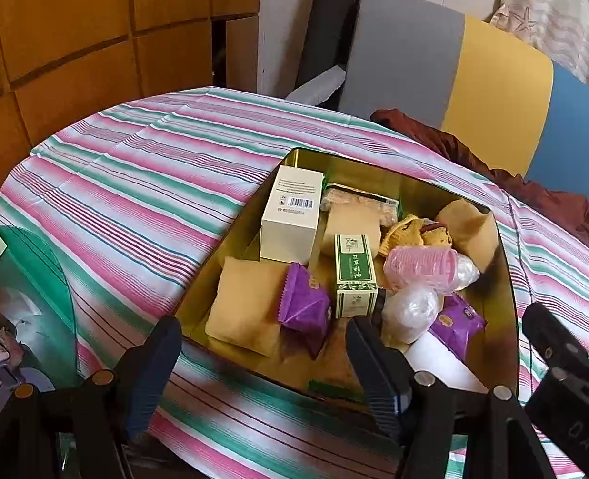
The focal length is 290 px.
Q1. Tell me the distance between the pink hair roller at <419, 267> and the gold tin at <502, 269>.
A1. Roughly 10.7 cm

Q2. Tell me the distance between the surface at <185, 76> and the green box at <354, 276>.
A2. Roughly 95.5 cm

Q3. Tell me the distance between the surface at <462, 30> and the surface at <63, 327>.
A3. Roughly 120.9 cm

